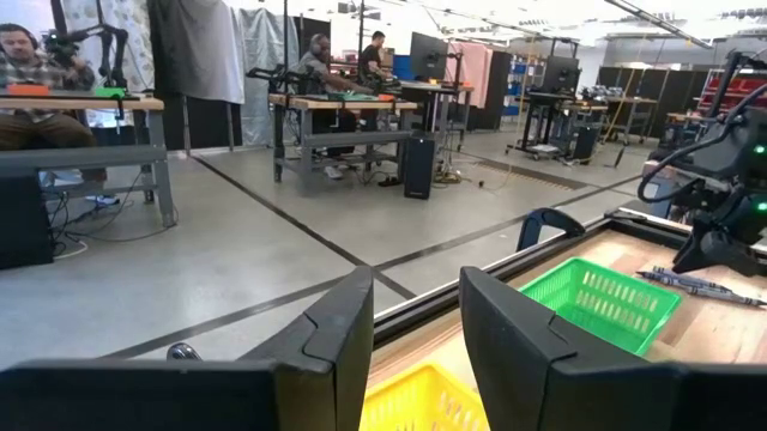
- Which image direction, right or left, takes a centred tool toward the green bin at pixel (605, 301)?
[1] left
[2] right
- [2] right
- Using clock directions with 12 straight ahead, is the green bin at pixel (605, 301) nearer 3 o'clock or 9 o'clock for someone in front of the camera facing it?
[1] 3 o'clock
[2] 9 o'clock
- [2] 9 o'clock
